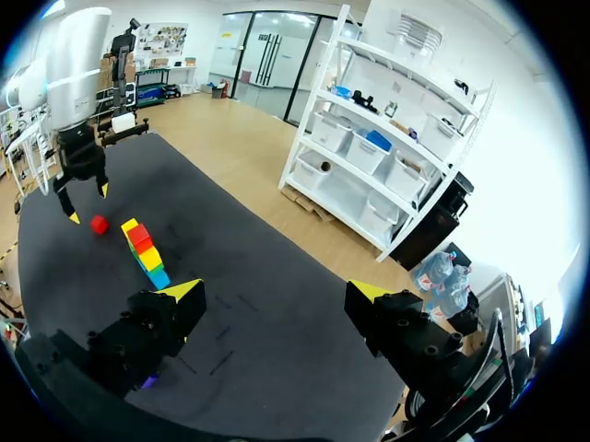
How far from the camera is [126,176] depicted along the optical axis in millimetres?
439

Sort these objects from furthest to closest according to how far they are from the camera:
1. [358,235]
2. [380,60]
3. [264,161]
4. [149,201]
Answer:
[264,161] > [358,235] > [380,60] > [149,201]

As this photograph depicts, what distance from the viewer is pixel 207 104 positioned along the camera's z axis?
3.04m

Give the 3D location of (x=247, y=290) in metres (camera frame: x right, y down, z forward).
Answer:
(-0.065, 0.143, 0.344)

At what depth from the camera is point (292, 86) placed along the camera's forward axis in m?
2.87

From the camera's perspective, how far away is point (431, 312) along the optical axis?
1161 mm

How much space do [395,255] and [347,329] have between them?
1516 millimetres

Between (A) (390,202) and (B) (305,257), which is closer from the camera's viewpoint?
(B) (305,257)

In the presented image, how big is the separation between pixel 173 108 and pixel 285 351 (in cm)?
367.7

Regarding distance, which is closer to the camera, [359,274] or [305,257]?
[305,257]

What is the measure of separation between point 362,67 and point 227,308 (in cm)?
189.2

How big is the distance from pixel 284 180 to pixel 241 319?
155.0 cm

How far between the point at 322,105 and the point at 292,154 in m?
0.59

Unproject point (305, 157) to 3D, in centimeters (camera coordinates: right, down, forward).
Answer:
(20.1, -49.0, 161.1)

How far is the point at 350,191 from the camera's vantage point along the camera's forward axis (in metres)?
1.83

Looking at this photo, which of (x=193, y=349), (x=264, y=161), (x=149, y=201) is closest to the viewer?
(x=193, y=349)

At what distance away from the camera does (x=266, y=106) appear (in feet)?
11.10

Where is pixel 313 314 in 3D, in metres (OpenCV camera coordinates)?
(0.062, 0.197, 0.343)

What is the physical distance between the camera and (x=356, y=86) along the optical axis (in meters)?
1.36

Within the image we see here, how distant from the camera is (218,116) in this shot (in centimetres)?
274.5

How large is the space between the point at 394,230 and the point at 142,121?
3.54 metres

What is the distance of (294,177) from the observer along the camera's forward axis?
1709 millimetres

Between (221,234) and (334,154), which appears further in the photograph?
(334,154)
